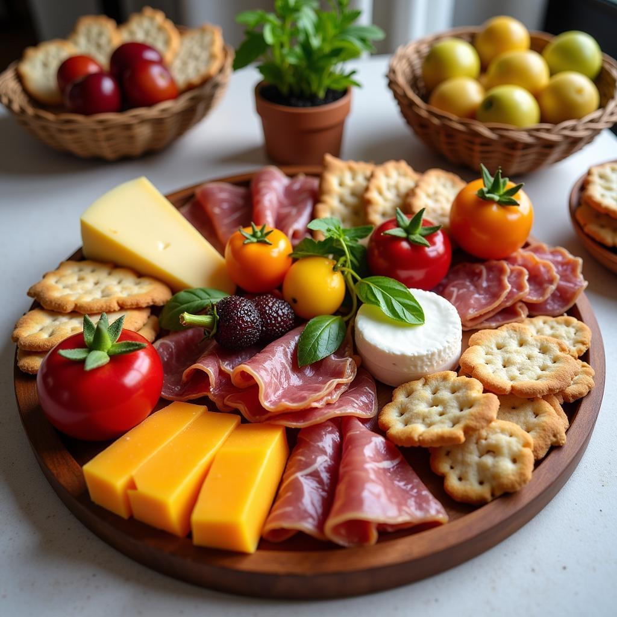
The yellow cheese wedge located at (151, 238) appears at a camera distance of 68 centimeters.
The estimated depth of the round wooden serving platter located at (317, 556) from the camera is 51 centimeters.
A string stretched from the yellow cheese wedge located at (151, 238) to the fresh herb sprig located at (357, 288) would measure 16 centimeters.
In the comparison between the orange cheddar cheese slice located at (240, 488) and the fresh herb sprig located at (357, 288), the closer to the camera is the orange cheddar cheese slice.
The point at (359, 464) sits 53 centimeters from the camera.
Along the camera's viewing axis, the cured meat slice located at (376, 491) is 52 centimeters out.
